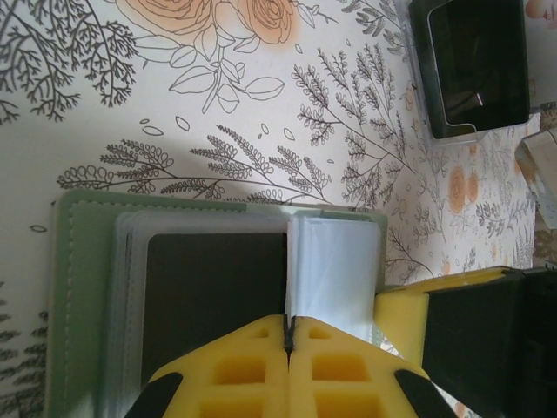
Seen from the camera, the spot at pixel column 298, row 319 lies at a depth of 0.087 metres.
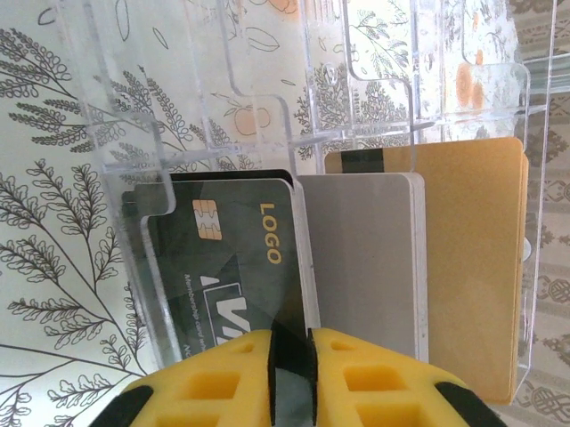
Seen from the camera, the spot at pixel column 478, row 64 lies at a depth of 0.356 metres.
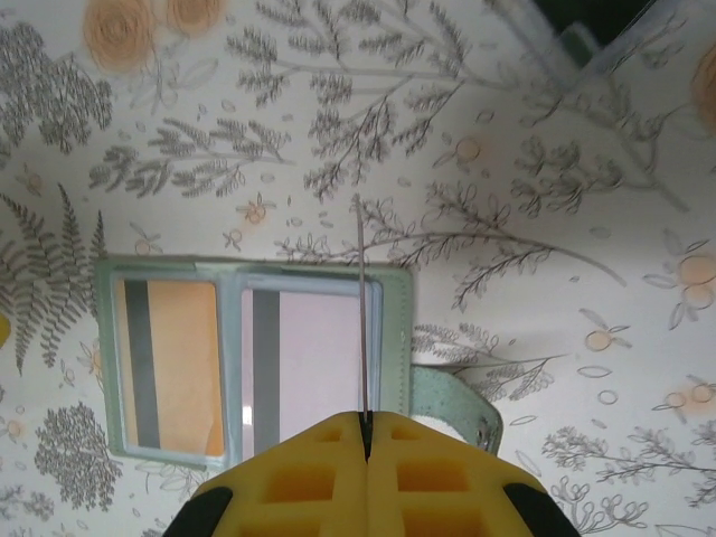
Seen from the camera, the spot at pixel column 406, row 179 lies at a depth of 0.179 metres.
